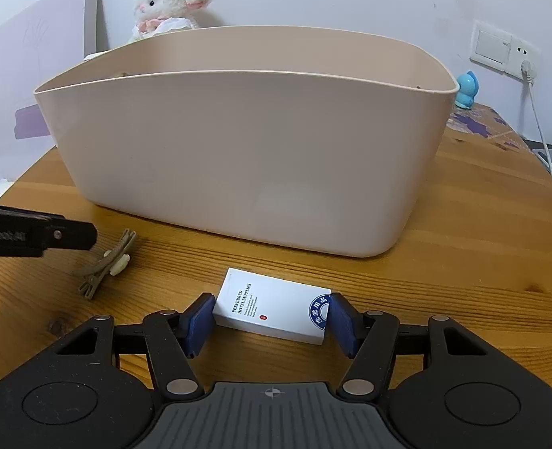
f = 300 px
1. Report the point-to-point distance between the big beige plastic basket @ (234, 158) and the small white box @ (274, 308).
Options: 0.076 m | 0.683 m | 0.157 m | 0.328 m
0.076 m
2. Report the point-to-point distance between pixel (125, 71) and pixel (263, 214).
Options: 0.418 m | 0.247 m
0.247 m
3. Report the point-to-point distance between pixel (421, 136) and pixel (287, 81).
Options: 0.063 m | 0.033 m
0.063 m
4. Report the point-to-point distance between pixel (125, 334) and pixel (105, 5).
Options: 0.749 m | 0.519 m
0.749 m
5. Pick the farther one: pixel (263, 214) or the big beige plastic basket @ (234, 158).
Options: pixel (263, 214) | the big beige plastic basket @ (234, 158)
pixel (263, 214)
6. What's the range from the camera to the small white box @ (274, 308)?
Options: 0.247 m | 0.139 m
0.139 m
